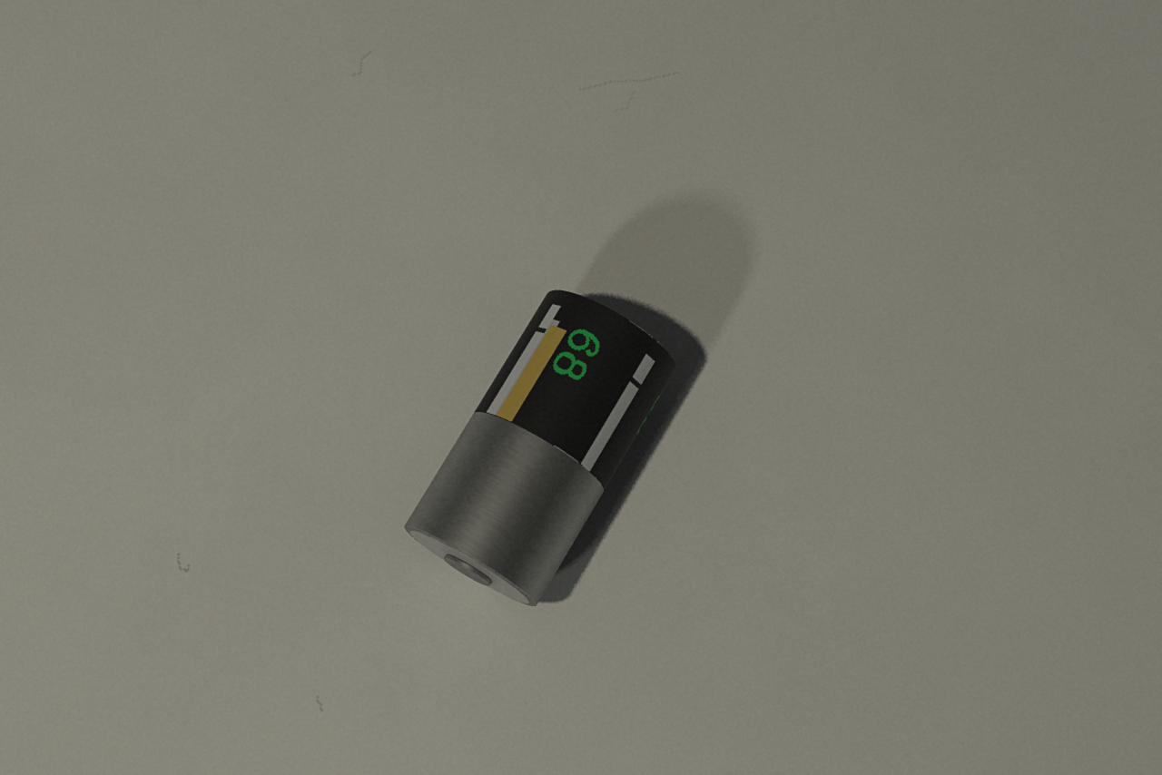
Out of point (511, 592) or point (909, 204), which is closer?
point (511, 592)

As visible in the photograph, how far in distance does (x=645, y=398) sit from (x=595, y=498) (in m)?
0.024

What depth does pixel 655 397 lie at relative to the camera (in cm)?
41.8

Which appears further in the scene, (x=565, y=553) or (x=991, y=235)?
(x=991, y=235)

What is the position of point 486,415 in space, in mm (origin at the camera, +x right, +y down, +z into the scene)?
(-20, 6, 409)

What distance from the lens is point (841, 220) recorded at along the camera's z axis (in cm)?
44.9

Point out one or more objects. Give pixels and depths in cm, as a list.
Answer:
- battery (542,446): 40.2 cm

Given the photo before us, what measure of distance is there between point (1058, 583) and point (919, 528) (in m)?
0.033

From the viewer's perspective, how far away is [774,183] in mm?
452

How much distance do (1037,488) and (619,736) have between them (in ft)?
0.358

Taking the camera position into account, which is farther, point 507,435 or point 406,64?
point 406,64

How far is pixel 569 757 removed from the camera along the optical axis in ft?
1.372

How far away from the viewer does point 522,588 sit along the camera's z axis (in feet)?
1.315

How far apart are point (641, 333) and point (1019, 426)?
9.3 centimetres

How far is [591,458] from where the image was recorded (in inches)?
15.99

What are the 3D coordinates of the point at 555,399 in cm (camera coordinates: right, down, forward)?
(-0.5, 0.3, 40.4)

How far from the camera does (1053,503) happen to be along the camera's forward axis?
0.433 metres

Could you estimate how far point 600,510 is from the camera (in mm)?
432
